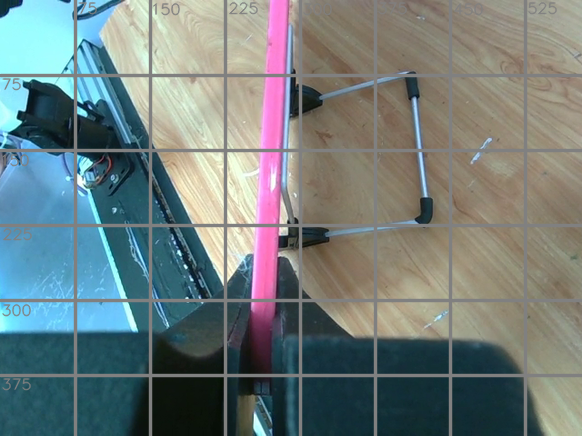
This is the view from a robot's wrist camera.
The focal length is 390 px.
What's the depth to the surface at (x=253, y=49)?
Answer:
roughly 20.3 inches
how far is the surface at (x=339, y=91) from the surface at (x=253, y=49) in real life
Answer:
roughly 6.6 inches
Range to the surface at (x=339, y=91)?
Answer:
roughly 16.4 inches
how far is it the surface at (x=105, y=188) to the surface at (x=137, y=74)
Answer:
roughly 8.1 inches
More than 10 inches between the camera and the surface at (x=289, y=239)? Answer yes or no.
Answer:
yes
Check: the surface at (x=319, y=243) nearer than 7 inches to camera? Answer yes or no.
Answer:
no
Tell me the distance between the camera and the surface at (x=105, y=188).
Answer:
roughly 25.0 inches
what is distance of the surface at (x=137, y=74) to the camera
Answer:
roughly 26.2 inches
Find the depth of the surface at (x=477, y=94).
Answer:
roughly 13.4 inches
